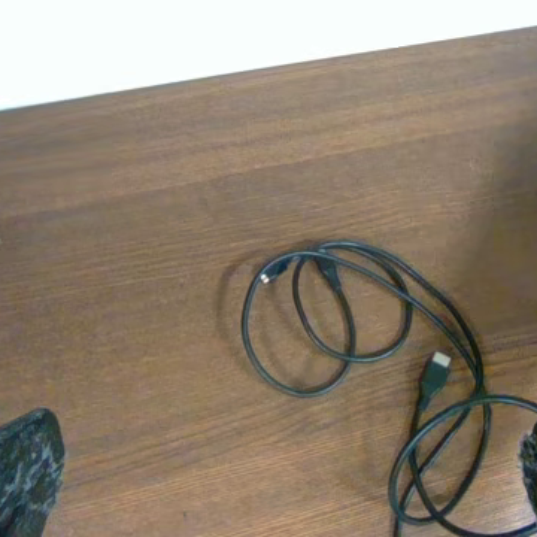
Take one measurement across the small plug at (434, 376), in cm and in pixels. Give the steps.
Real span ≈ 5.1 cm
Opposite edges: (422, 408), (444, 354)
Span in pixels = sqrt((444 - 422)^2 + (408 - 354)^2) = 58 px
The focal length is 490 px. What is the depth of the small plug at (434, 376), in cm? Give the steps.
Depth = focal length * real span / span in pixels = 490 * 5.1 / 58 = 43.1 cm
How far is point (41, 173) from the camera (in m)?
0.510
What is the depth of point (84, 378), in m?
0.420
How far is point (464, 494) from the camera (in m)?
0.392
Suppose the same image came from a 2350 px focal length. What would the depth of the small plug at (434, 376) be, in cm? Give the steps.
Depth = focal length * real span / span in pixels = 2350 * 5.1 / 58 = 206.6 cm
